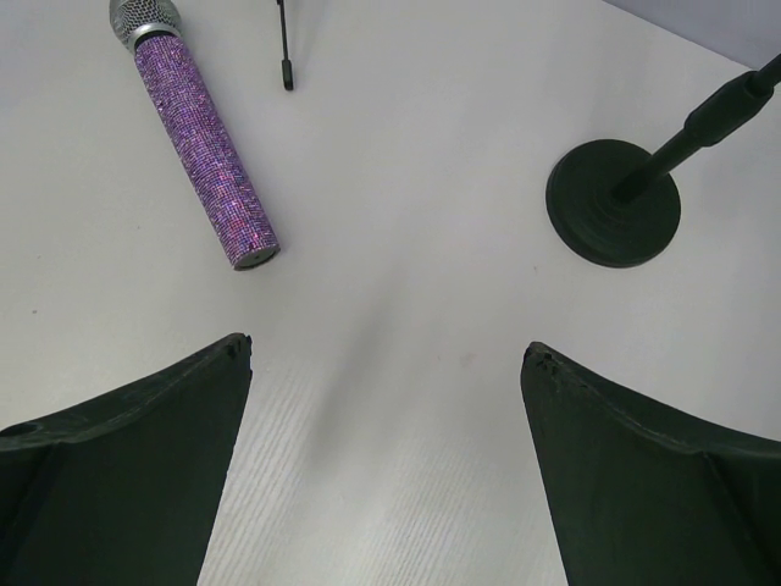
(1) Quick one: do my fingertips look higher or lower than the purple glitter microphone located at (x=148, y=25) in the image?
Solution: lower
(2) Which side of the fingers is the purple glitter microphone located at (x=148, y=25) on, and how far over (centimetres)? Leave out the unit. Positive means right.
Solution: -17.8
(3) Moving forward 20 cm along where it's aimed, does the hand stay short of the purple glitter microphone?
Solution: yes
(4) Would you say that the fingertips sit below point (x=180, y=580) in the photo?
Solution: no
